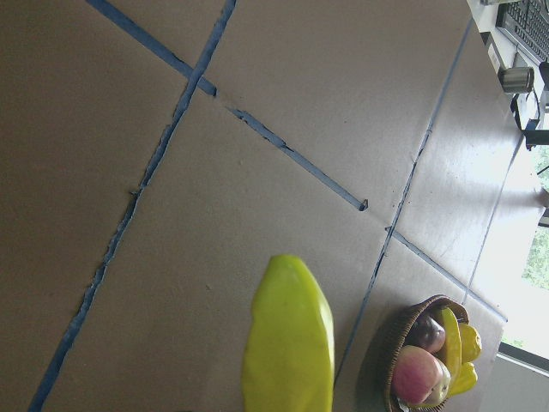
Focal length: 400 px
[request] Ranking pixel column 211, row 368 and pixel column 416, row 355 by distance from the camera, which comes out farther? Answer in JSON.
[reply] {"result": "pixel column 416, row 355"}
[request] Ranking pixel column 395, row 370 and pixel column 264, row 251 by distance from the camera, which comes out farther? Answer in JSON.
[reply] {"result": "pixel column 395, row 370"}
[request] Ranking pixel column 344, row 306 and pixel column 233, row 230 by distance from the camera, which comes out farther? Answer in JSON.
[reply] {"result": "pixel column 344, row 306"}
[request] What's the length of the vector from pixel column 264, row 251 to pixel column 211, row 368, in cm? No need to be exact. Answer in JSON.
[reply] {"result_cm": 13}
